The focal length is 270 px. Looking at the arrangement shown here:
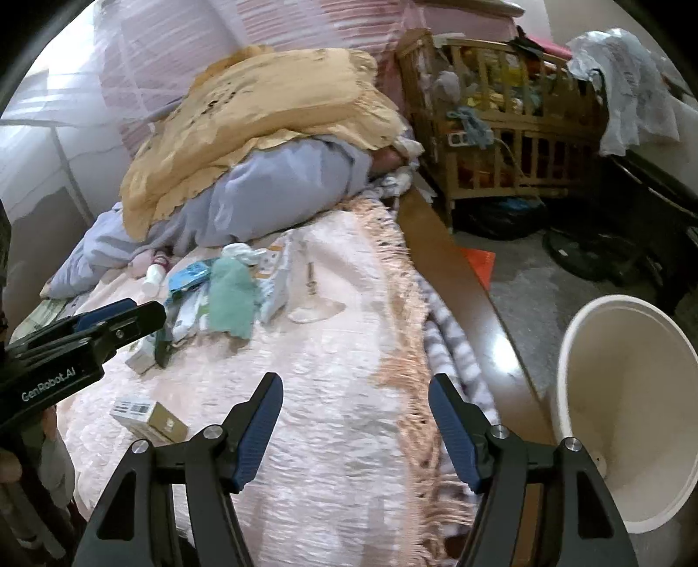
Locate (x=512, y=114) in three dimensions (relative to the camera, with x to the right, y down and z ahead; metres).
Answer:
(0.567, -0.679, 0.632)

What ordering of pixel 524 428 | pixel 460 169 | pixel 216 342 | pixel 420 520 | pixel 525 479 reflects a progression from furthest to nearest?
pixel 460 169, pixel 216 342, pixel 524 428, pixel 420 520, pixel 525 479

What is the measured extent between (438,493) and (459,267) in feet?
0.78

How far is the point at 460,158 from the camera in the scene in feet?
2.63

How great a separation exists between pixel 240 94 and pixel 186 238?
12.25 inches

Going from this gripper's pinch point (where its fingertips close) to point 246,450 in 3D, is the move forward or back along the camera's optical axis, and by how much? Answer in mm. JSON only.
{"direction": "back", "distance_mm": 56}

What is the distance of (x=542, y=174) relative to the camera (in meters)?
0.79

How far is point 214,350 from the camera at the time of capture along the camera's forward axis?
30.6 centimetres

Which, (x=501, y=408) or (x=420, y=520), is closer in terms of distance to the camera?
(x=420, y=520)

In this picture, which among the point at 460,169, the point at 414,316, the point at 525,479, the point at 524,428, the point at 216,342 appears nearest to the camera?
the point at 525,479

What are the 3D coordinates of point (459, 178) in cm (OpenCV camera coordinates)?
(40.3, -48.3, 86.2)

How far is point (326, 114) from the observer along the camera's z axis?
0.34 metres

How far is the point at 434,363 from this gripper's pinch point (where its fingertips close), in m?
0.09

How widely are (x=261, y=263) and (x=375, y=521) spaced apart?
32.6 centimetres

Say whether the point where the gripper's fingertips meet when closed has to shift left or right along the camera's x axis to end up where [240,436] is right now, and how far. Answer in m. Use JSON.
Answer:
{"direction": "left", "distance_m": 0.037}

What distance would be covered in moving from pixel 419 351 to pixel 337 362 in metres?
0.07

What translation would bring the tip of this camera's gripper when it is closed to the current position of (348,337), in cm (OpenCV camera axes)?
(-0.4, -0.8, 12.1)

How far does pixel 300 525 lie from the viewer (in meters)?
0.14

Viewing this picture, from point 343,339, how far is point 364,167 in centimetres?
27.1

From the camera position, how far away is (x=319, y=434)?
0.19m

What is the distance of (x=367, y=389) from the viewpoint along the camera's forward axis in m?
0.20

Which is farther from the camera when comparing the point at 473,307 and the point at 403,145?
the point at 403,145

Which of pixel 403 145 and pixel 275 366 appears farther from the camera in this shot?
pixel 403 145

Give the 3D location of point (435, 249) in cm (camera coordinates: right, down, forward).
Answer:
(10.5, -7.3, 32.3)

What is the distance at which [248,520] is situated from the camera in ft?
0.46

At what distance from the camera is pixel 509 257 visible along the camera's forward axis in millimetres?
928

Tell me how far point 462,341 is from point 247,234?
1.141 feet
